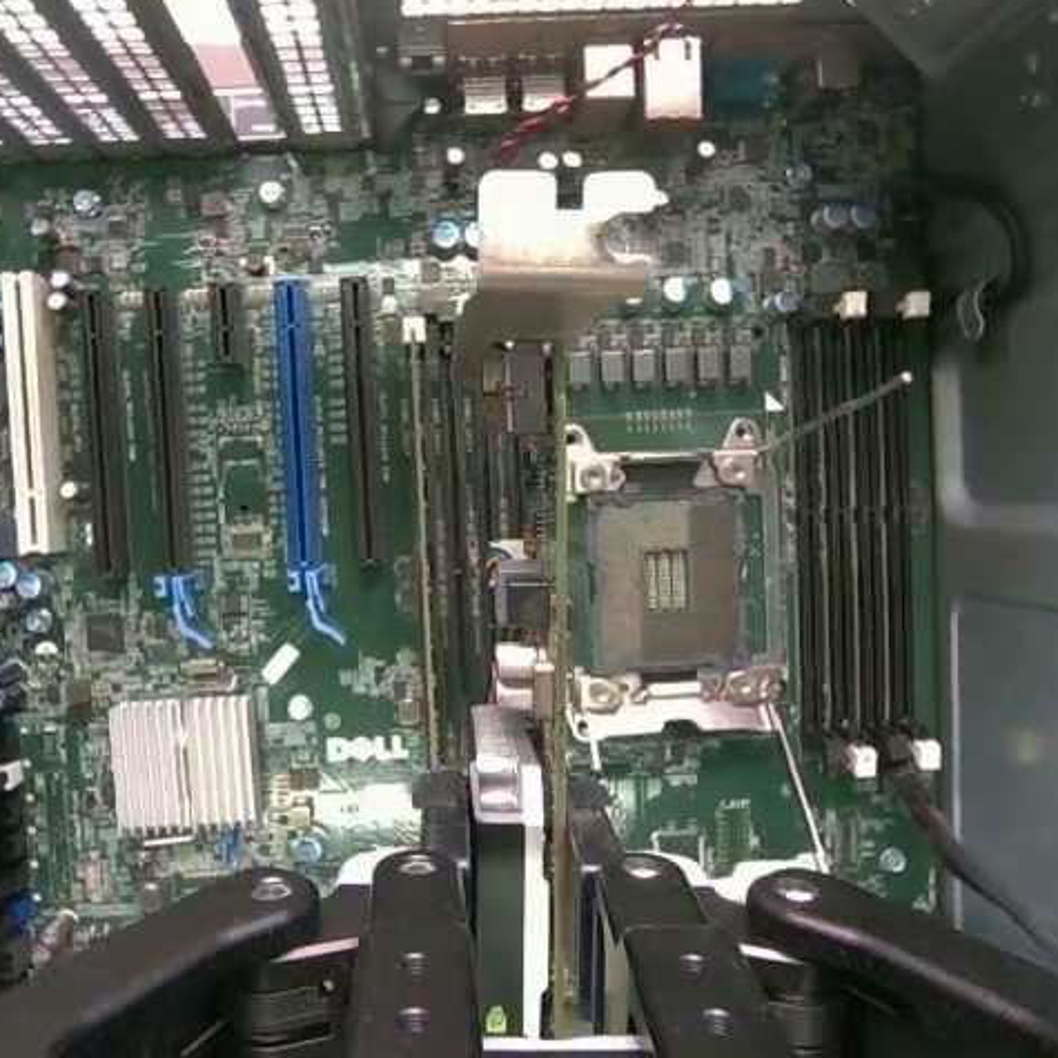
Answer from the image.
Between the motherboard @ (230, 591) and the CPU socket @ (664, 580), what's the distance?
~5.5 in
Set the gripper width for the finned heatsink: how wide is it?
~1.8 in
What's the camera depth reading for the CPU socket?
~11.3 in
